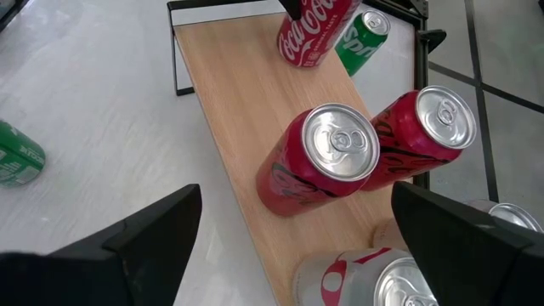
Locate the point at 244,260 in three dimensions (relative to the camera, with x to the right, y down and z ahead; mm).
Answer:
(-35, 153, 393)

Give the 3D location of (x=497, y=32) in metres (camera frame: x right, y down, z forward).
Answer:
(1.870, -0.983, 2.234)

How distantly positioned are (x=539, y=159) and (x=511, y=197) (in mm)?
452

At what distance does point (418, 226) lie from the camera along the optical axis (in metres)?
0.090

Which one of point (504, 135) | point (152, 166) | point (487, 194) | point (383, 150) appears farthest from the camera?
point (504, 135)

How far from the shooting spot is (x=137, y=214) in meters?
0.078

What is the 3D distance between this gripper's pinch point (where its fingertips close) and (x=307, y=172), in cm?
6.1

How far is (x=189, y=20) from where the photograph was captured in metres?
0.322

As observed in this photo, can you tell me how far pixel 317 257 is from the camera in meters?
0.252

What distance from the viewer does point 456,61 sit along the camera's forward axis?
1954 millimetres

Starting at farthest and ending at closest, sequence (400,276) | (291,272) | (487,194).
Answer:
(487,194)
(291,272)
(400,276)

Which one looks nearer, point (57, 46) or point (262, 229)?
point (262, 229)

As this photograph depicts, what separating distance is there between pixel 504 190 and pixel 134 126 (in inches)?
80.92

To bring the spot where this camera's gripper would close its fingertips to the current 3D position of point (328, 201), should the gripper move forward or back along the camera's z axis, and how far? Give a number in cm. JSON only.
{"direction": "forward", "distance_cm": 7.9}

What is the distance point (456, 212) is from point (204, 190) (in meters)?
0.371

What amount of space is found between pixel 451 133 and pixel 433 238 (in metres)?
0.163

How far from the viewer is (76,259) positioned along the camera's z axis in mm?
48

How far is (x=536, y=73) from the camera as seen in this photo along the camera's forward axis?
2.163 m

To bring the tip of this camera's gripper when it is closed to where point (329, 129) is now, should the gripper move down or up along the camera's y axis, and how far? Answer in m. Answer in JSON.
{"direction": "up", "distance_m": 0.033}

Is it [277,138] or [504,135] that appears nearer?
[277,138]

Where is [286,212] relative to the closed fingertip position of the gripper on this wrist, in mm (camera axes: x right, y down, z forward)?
(5, 36, 142)

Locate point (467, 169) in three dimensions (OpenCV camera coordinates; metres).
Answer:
(1.188, 0.099, 1.633)

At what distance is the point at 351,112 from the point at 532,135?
2462mm

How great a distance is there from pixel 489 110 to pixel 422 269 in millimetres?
2317

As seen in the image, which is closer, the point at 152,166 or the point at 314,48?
the point at 314,48

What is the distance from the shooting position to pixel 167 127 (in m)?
0.433

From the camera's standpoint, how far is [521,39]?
7.511 ft
